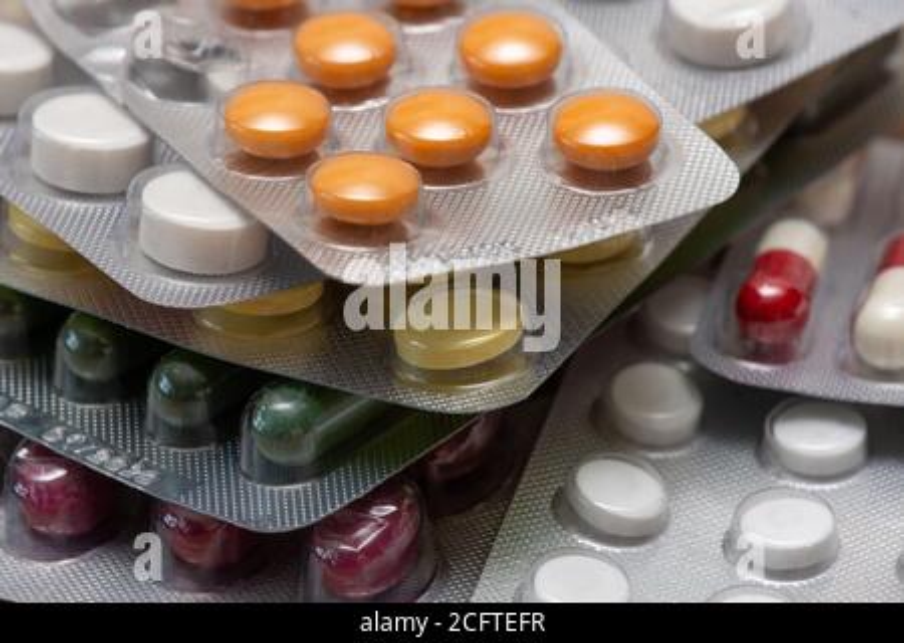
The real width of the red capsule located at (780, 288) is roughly 0.2 in.
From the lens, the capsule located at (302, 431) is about 8.7 in away.
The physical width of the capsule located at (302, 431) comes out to 0.3 in.
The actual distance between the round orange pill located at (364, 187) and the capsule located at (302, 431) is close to 0.8 in.
